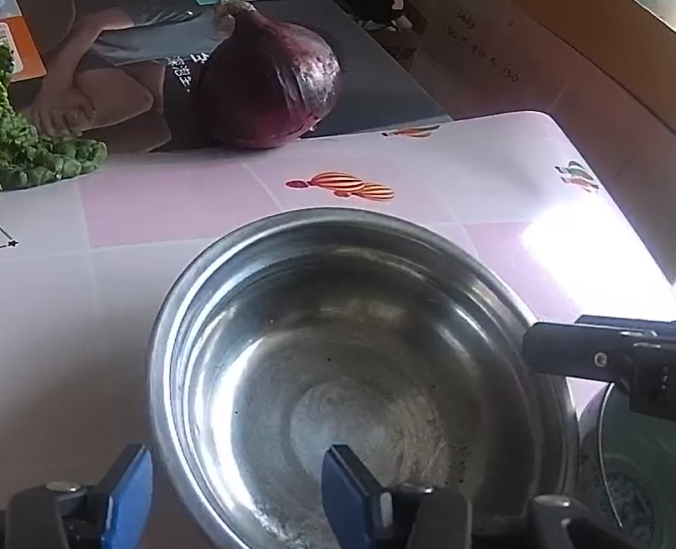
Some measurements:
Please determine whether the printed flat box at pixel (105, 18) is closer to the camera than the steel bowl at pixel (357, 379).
Nope.

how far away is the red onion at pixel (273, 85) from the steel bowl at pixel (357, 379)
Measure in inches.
8.0 inches.

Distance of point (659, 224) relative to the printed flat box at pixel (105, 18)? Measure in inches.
29.9 inches.

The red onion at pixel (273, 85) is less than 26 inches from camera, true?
Yep.

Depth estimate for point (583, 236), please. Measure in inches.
15.6 inches.

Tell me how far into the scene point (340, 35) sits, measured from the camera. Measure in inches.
22.4 inches.

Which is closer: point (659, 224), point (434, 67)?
Point (659, 224).

